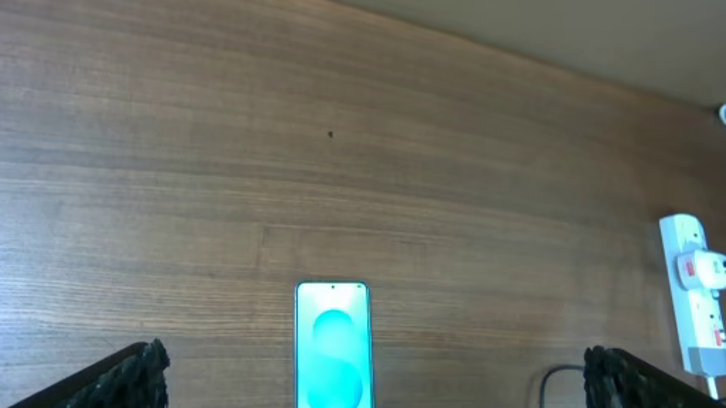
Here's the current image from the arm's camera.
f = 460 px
Lateral shift needed to align the end effector with the phone at <333, 349>?
4.5 centimeters to the left
In the direction the gripper is pointing, how far off is the phone at <333, 349>?
around 24.3 centimeters
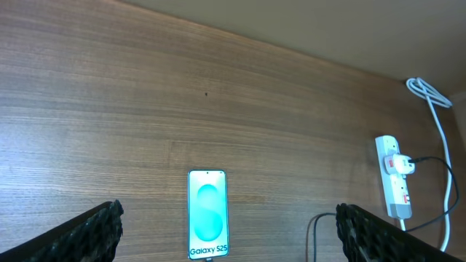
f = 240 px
Lateral shift needed to align the end effector with the phone at <207, 202>?
4.5 centimeters to the left
In the direction the gripper is pointing, how far off is the phone at <207, 202>?
around 24.6 centimeters
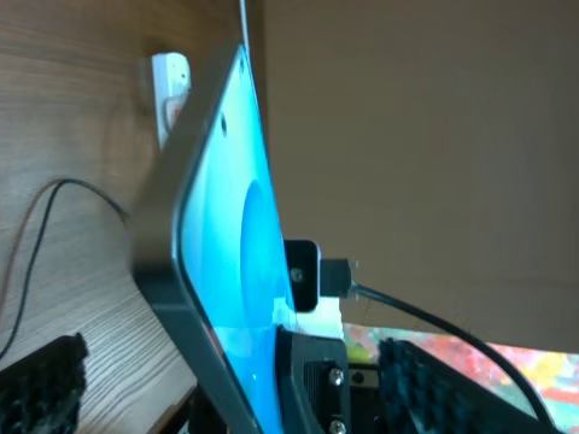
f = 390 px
Lateral shift needed to align the end effector with the phone at <208, 242>?
0.5 centimeters to the left
